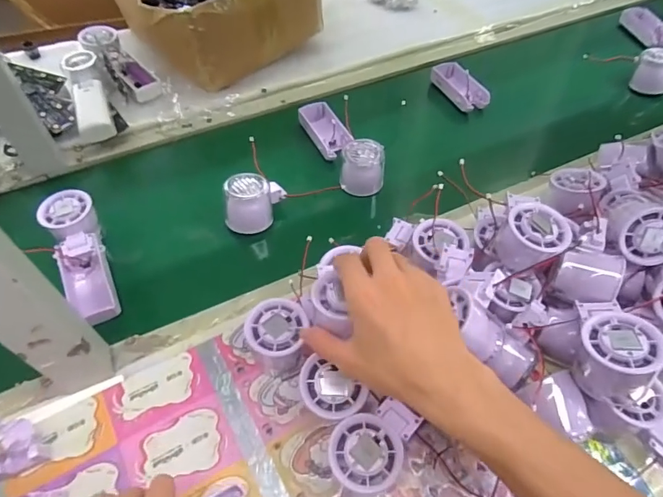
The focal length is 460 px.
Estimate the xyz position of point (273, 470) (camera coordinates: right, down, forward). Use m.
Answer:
(-0.051, 0.192, 0.396)

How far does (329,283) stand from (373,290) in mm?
61

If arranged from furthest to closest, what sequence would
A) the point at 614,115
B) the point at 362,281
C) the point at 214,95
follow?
the point at 614,115 → the point at 214,95 → the point at 362,281

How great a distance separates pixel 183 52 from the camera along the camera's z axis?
676mm

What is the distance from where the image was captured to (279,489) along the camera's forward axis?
0.387 m

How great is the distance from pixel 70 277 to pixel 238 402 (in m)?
0.241

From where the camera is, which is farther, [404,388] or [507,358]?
[507,358]

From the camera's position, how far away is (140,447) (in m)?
0.402

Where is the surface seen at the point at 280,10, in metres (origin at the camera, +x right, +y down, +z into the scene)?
(-0.079, -0.369, 0.706)

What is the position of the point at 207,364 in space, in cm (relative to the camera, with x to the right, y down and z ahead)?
(-12.2, 11.4, 44.8)

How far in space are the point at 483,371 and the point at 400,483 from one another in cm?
15.3

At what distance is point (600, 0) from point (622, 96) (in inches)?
12.57

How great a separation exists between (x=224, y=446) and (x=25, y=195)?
463 millimetres

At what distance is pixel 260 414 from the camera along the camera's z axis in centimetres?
42.3

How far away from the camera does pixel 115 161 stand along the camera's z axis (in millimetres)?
665

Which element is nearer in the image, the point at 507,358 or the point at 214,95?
the point at 507,358

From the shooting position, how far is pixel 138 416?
1.364 feet

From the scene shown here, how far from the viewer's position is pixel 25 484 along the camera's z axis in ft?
1.268

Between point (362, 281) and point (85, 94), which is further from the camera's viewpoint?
point (85, 94)

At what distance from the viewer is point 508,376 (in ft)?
1.353

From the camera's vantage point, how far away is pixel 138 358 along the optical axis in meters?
0.455

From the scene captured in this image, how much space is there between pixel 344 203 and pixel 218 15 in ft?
1.064

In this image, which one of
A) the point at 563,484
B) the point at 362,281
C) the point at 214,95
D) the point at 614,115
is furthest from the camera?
the point at 614,115
